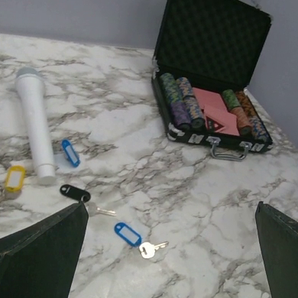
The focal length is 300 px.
Q: Tell me which way, left or right, the TCP should go for the blue tag located at (69, 153).
A: Left.
Q: The yellow key located at (13, 177): how far in front of the fingers, along the direction the hand points in mm? Roughly is fine.
A: Around 196 mm.
Q: Can you see if the yellow key located at (13, 177) is left of the fingertips? True or false?
A: True.
Q: How far must you still advance to be level with the blue tag located at (69, 153) in mm? Roughly is fine.
A: Around 258 mm.
